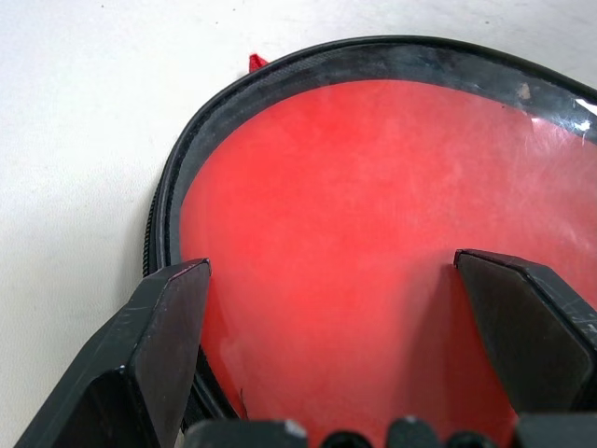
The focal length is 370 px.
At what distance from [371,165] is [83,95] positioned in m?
0.127

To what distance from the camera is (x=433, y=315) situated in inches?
3.92

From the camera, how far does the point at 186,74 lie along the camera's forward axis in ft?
0.546

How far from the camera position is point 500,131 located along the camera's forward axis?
134mm

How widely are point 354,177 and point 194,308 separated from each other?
0.218ft

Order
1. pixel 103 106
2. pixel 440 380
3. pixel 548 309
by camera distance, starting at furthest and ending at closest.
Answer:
1. pixel 103 106
2. pixel 440 380
3. pixel 548 309

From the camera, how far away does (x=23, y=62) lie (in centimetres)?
16.6

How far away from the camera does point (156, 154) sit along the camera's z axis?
14.3 centimetres

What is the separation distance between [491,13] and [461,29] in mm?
27

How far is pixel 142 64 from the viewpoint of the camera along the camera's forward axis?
168mm

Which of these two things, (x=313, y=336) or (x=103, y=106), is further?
(x=103, y=106)

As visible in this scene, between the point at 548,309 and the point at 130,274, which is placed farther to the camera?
the point at 130,274

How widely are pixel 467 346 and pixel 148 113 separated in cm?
14.5

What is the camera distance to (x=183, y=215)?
0.365ft

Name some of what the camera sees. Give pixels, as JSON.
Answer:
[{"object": "window", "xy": [372, 214]}]

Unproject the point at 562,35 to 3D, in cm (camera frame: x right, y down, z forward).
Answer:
(15.1, -10.9, 19.9)

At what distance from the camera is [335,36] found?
7.29 inches

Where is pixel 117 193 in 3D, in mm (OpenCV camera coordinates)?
(-64, -13, 133)
